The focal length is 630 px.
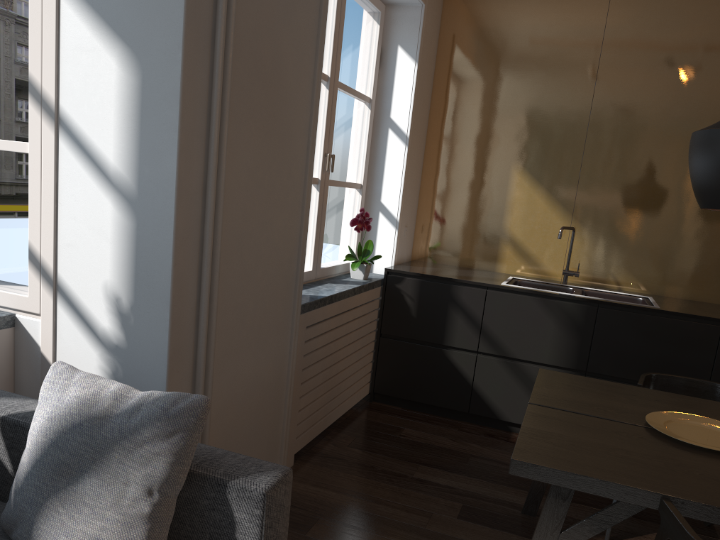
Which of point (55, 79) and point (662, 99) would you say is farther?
point (662, 99)

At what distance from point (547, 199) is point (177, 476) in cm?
343

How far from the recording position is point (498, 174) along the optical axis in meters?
4.35

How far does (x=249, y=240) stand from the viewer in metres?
2.33

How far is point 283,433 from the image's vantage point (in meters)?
2.85

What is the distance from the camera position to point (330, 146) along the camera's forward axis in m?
3.51

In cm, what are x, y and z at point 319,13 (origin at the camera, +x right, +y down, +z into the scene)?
(-16, -104, 262)

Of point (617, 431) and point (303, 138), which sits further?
point (303, 138)

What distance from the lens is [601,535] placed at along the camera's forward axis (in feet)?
8.68

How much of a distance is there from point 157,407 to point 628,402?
174 cm

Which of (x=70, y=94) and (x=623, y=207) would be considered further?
(x=623, y=207)

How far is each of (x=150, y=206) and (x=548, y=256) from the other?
3.04 m

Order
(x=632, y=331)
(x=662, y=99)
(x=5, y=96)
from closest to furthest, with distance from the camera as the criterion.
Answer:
(x=632, y=331) → (x=662, y=99) → (x=5, y=96)

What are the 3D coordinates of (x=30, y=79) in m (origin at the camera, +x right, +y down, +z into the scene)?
(-1.03, -0.60, 2.02)

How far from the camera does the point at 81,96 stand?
1973 mm

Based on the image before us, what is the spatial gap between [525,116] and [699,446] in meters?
2.80

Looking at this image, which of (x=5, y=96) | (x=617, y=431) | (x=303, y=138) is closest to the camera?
(x=617, y=431)

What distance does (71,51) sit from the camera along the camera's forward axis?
197cm

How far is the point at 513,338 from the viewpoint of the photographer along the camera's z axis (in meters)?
3.70

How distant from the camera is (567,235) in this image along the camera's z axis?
4.22m

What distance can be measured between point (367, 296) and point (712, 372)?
1.94 metres

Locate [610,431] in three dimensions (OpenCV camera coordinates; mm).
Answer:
(812, 521, 1998)

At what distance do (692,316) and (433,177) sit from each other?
6.33 ft
